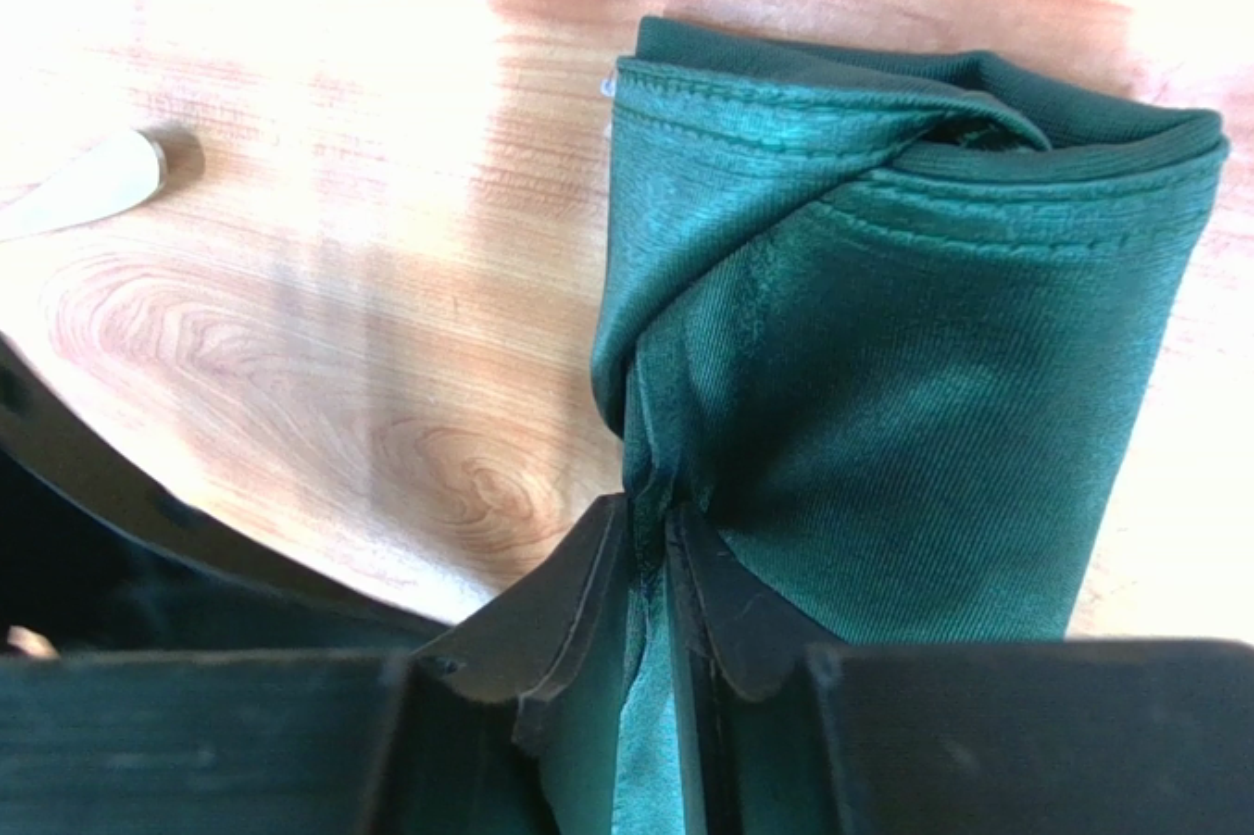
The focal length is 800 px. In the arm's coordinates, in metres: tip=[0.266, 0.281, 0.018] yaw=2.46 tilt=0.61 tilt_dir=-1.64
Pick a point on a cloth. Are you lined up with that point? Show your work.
Cloth: at (906, 223)
Going straight down, the gripper lands at: (667, 495)
Error right in the picture ≈ 0.041 m
Error up in the picture ≈ 0.057 m
Picture right, in the arm's axes = (cos(yaw), sin(yaw)) = (cos(2.46), sin(2.46)) = (-0.777, 0.630)
Picture up, in the arm's axes = (-sin(yaw), cos(yaw)) = (-0.630, -0.777)
Move = error right * picture right + error up * picture up = 0.041 * (-0.777, 0.630) + 0.057 * (-0.630, -0.777) = (-0.068, -0.018) m
Target = tip + move = (0.266, 0.281) + (-0.068, -0.018) = (0.198, 0.263) m
Distance to move = sqrt((-0.068)^2 + (-0.018)^2) = 0.070 m
Lined up (within 0.02 m)? 0.070 >= 0.02, so no
